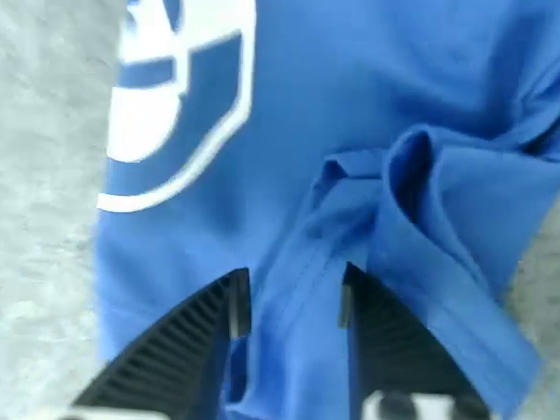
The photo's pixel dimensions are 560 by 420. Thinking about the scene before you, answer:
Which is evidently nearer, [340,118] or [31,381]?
[340,118]

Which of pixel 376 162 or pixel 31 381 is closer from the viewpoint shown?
pixel 376 162

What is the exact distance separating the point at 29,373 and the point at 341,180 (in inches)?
6.29

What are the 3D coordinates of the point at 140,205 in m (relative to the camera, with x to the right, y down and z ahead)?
(-0.044, -0.001, 0.135)

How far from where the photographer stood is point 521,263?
13.6 cm

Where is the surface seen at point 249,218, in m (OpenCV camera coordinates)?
(-0.010, 0.003, 0.134)

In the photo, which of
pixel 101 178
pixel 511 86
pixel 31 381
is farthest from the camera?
pixel 31 381

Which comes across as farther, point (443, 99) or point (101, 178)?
point (101, 178)

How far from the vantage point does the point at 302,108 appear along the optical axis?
13.1cm

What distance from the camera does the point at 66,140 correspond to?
0.151 metres

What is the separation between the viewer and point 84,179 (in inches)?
6.06

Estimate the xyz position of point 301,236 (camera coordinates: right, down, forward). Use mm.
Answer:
(7, 8, 131)

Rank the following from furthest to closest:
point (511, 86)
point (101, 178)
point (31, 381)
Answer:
point (31, 381) → point (101, 178) → point (511, 86)

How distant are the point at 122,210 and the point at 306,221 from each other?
59 mm

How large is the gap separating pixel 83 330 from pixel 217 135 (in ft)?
0.330

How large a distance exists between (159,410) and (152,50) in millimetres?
100

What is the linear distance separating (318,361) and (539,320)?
7.3 cm

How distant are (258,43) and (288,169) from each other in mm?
39

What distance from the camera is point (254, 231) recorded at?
135 mm

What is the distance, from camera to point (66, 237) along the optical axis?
16.2 centimetres

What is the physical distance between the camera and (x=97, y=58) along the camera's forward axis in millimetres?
141

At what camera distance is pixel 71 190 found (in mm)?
156

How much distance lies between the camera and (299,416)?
146mm
